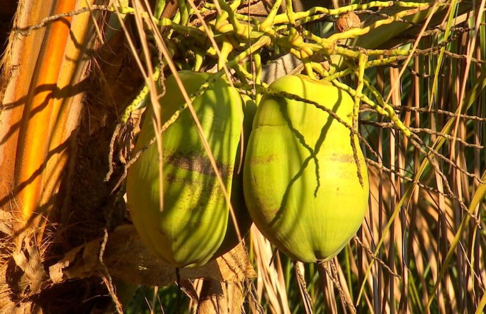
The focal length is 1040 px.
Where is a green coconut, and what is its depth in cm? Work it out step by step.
Pixel: (188, 172)
Edges: (170, 262), (207, 74)
Size in the image = sqrt((207 - 170)^2 + (262 - 74)^2) = 192 px
Real size ≈ 24.0 cm
Distance from the camera = focal length * real size / size in the image = 1040 * 24.0 / 192 = 130.0 cm
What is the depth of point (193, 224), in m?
1.29
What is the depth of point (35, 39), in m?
1.50
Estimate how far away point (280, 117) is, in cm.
130.7
